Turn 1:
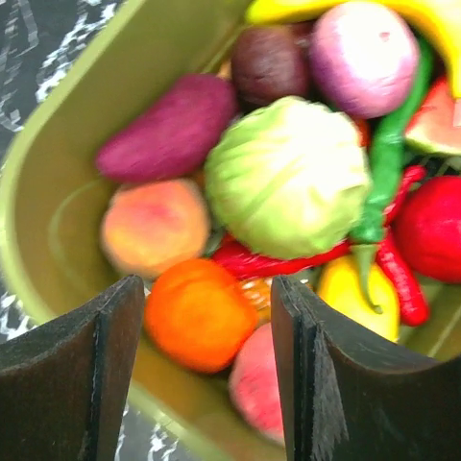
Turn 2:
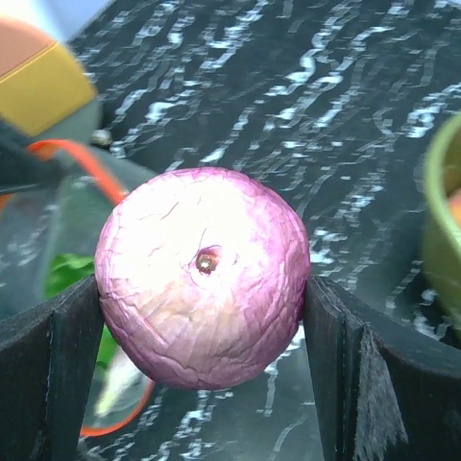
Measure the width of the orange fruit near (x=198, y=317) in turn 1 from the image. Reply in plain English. A grasp on the orange fruit near (x=198, y=317) in turn 1 requires a jaw opening of about 0.065 metres.
